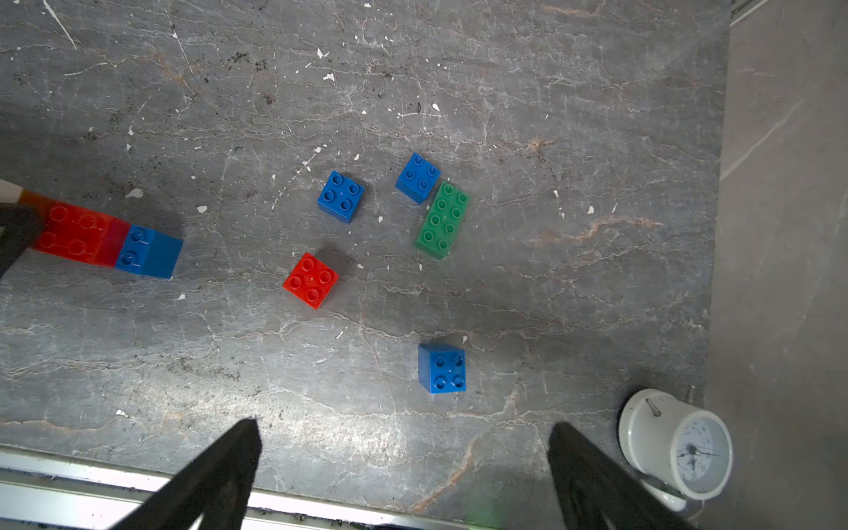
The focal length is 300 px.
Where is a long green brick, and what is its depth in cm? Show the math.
Pixel: (442, 219)
Edges: (429, 253), (457, 188)
Size in pixels = √((457 - 429)² + (253 - 188)²) = 71 px
True size ≈ 6.7 cm
Distance from the camera = focal length × true size / size in pixels = 300 × 6.7 / 71 = 28.3 cm
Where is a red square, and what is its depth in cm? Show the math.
Pixel: (310, 280)
Edges: (293, 268), (328, 293)
Size in pixels = √((328 - 293)² + (293 - 268)²) = 43 px
True size ≈ 3.3 cm
Distance from the camera = focal length × true size / size in pixels = 300 × 3.3 / 43 = 23.0 cm
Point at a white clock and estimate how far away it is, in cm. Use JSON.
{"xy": [679, 450], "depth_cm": 27.5}
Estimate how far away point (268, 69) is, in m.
0.285
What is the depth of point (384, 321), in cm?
28.1
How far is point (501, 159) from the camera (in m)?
0.328
